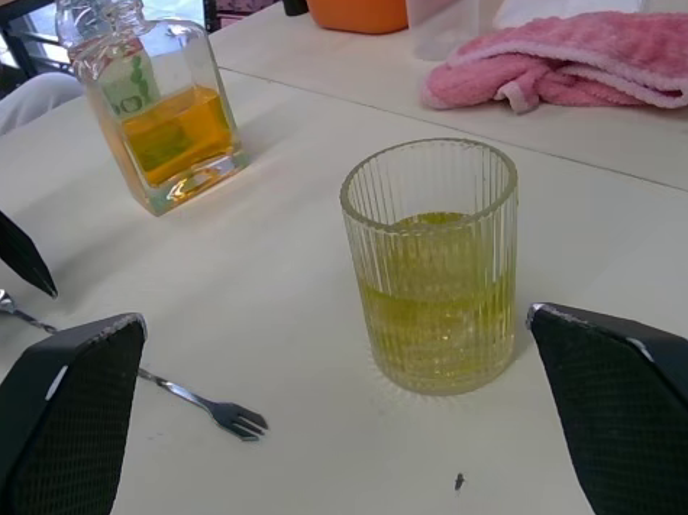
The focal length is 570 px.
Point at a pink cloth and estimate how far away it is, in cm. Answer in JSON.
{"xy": [607, 58], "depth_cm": 38.8}
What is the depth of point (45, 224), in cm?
46.7
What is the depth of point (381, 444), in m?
0.244
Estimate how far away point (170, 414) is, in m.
0.283
